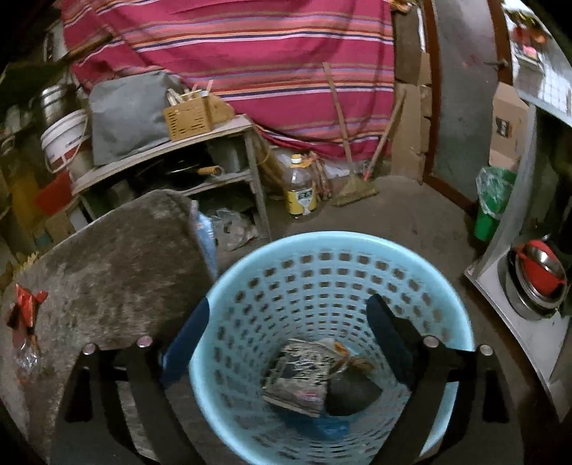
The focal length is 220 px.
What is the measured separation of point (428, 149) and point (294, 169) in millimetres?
977

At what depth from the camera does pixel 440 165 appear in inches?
45.90

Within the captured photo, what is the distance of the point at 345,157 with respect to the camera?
1286 millimetres

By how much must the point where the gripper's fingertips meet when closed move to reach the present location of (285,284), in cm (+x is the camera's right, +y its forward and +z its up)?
(-0.4, 14.5, -2.6)

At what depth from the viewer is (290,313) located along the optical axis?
0.308m

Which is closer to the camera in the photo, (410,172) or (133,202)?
(133,202)

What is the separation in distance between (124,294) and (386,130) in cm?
154.8

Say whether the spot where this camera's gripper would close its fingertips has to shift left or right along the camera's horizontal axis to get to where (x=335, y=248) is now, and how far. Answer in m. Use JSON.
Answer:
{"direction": "right", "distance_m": 0.056}

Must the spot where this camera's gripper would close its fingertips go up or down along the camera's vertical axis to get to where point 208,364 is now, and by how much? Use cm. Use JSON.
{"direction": "down", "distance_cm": 7.0}

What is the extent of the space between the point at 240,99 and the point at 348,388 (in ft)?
3.827

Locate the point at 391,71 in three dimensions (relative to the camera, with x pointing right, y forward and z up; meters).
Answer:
(0.676, 1.004, 1.053)

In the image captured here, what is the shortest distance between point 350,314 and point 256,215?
792 mm

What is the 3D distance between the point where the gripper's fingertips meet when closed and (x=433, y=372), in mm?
93

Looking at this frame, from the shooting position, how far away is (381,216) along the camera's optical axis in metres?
1.115

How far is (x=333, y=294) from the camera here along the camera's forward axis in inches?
11.83

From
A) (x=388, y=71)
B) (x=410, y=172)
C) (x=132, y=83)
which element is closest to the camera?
(x=132, y=83)

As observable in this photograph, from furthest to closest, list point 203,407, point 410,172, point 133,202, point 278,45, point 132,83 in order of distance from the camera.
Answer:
point 410,172
point 278,45
point 132,83
point 133,202
point 203,407

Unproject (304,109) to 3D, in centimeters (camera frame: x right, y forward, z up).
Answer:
(9.7, 105.8, 68.4)

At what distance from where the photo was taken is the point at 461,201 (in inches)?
42.38

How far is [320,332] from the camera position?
35.6cm

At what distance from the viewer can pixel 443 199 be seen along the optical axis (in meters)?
1.183

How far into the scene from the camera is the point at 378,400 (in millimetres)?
229

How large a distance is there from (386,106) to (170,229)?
4.758ft

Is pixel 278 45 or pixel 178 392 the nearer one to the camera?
pixel 178 392

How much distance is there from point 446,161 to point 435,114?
31.7cm

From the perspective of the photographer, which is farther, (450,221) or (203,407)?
(450,221)

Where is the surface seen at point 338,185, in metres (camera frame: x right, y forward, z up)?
(0.313, 1.296, 0.302)
